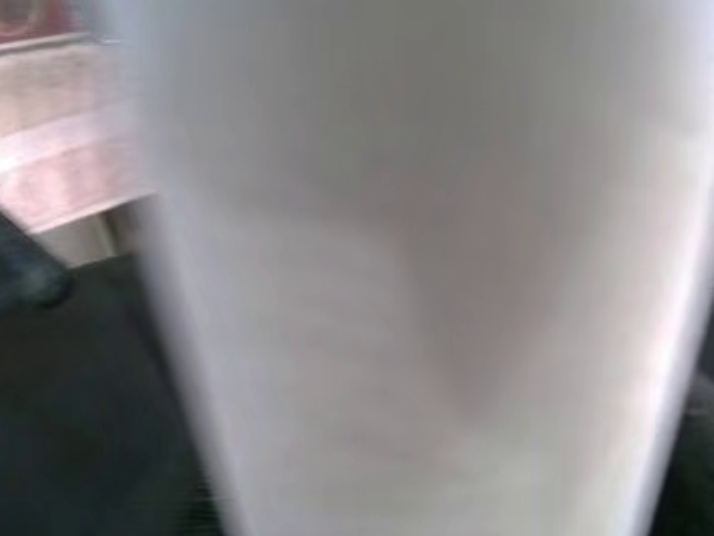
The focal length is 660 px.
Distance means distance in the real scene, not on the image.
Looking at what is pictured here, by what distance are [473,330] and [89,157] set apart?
0.649m

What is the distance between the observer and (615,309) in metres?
0.057

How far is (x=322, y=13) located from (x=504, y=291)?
2.6 cm

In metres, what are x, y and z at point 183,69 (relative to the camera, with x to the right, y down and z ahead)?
(-0.013, -0.015, 0.053)

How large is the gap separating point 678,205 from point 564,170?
1.2 cm

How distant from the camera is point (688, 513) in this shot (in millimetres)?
60

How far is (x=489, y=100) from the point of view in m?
0.050

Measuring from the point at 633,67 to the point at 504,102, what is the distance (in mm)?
10

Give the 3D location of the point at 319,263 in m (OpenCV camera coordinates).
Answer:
(-0.003, 0.000, 0.057)

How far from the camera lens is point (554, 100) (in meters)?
0.050

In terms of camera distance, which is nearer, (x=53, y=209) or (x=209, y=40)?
(x=209, y=40)

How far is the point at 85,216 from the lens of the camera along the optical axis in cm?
73.1

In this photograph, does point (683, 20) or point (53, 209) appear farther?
point (53, 209)

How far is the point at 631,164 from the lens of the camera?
5.2 centimetres

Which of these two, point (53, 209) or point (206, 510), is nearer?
point (206, 510)

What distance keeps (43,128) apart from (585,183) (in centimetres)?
64.7

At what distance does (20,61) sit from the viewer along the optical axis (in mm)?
587

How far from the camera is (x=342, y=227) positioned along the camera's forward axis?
0.055 meters

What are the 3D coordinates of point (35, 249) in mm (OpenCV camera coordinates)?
(-93, -5, 199)

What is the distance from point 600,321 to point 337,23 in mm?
33

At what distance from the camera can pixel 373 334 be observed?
0.192 feet
